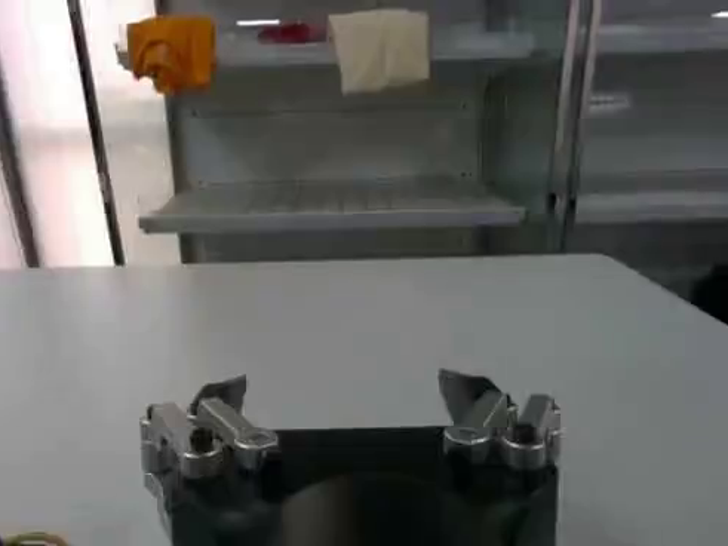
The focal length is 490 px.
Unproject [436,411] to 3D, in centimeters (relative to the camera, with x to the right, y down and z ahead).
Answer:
(4.7, 9.1, 32.5)

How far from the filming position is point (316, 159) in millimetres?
1475

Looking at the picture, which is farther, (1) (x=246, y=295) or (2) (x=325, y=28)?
(2) (x=325, y=28)

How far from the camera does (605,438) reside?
0.983ft

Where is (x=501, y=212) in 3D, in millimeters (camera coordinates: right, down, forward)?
(320, -139, 1168)

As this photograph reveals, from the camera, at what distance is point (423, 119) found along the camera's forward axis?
4.740ft

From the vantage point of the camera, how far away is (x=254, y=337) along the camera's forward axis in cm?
42.6

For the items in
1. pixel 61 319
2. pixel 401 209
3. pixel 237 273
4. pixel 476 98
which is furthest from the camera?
pixel 476 98

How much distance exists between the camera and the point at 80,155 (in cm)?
166.5

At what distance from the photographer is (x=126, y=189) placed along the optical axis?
1688mm

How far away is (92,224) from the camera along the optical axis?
1.746m

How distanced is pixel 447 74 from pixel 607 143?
0.506 metres

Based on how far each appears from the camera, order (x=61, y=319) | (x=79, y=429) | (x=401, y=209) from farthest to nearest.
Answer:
1. (x=401, y=209)
2. (x=61, y=319)
3. (x=79, y=429)

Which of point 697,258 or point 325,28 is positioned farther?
point 697,258

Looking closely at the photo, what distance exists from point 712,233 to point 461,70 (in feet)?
2.975

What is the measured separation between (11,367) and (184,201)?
978mm

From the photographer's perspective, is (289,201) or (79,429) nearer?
(79,429)

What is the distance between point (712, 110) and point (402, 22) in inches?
39.92

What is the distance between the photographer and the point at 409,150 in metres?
1.473

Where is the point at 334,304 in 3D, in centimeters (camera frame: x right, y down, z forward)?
(-3.0, 3.2, 49.4)

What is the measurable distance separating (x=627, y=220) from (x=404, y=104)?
666mm

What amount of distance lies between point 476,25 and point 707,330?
1.199m

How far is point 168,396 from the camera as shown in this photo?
0.338m
